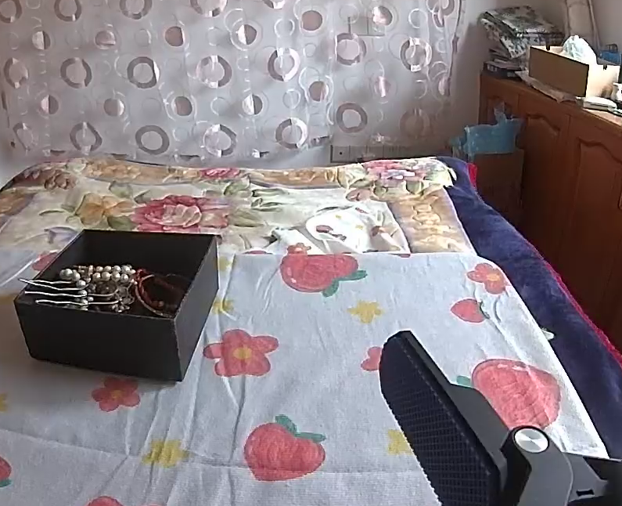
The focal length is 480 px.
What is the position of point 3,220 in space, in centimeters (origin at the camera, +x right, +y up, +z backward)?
(-77.7, 7.2, -104.9)

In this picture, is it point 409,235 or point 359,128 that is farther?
point 359,128

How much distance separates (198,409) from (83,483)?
9.3 centimetres

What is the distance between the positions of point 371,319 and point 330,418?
117mm

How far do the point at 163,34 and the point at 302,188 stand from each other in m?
1.112

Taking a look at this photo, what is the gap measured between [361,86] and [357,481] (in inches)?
81.30

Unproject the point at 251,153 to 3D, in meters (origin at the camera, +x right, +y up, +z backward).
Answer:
(-0.274, 0.463, -2.220)

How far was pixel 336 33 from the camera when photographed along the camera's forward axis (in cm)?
200.1

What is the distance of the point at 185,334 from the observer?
325mm

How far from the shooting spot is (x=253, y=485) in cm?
25.7

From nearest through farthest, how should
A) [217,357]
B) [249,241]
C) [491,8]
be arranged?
1. [217,357]
2. [249,241]
3. [491,8]

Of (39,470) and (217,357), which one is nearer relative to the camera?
(39,470)

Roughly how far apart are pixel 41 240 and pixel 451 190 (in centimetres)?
110.0

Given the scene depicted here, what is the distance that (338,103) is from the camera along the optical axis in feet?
7.071

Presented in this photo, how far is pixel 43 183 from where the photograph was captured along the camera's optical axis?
49.99 inches

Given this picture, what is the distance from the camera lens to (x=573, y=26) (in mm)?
1715

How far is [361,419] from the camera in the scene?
12.07 inches

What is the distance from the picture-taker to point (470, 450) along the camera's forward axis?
0.257ft

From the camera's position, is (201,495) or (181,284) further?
(181,284)

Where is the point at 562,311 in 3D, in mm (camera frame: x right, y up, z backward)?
(503, -122, -856)

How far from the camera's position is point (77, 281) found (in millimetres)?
360

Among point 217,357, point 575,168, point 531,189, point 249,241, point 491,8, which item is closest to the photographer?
point 217,357

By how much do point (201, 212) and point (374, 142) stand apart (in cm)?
121.9
